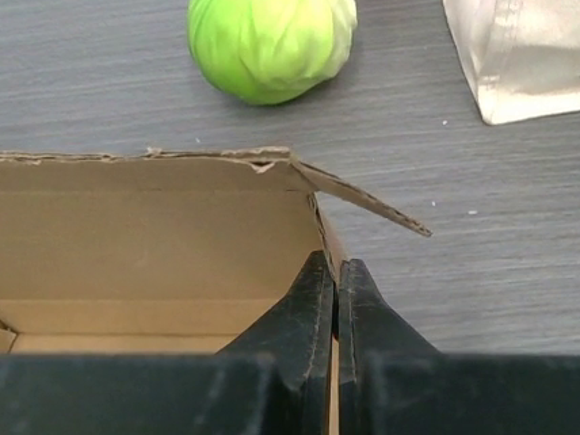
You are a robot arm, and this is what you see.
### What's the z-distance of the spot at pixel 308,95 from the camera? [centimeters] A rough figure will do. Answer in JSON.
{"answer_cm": 34}

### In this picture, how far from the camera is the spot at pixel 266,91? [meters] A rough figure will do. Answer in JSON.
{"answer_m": 0.31}

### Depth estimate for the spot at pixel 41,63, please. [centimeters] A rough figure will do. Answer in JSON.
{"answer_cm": 41}

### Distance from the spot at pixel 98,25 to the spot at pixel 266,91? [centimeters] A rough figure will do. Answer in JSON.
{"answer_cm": 19}

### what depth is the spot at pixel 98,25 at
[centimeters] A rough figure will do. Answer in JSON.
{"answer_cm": 42}

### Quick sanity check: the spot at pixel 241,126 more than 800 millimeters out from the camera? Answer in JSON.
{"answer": false}

